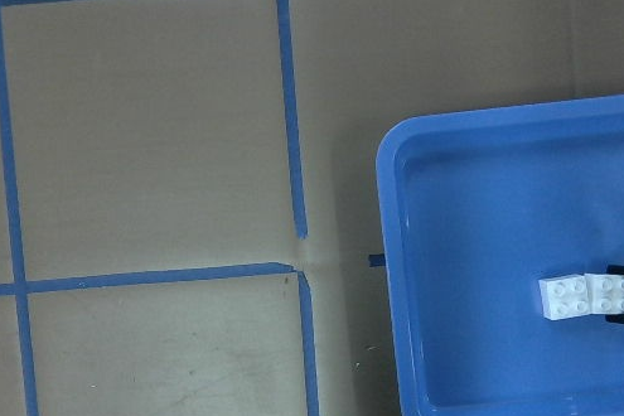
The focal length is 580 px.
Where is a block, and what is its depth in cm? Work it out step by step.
Location: (564, 294)
Edge pixels: (542, 300), (587, 293)
Size in pixels = sqrt((587 - 542)^2 + (300 - 293)^2) = 46 px
Physical size ≈ 3.6 cm
Distance = focal length * physical size / size in pixels = 580 * 3.6 / 46 = 45.4 cm
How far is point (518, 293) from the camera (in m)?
0.494
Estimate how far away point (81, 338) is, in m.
0.499
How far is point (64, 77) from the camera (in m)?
0.490
